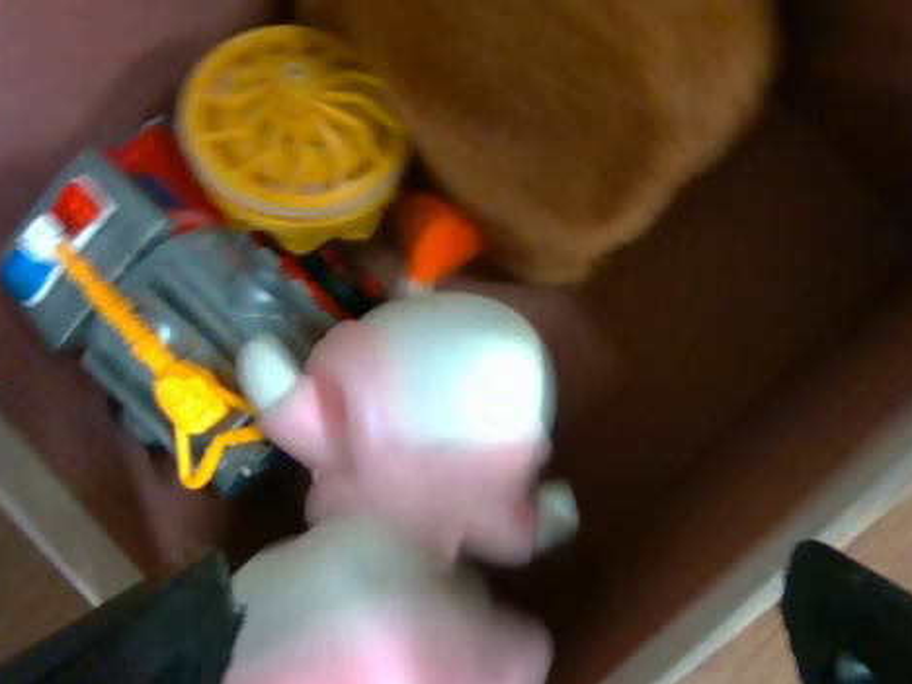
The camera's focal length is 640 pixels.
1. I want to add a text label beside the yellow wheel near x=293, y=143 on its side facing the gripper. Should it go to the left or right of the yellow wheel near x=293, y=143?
Right
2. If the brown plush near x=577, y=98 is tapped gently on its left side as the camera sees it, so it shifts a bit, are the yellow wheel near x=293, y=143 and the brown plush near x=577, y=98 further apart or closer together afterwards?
Further apart
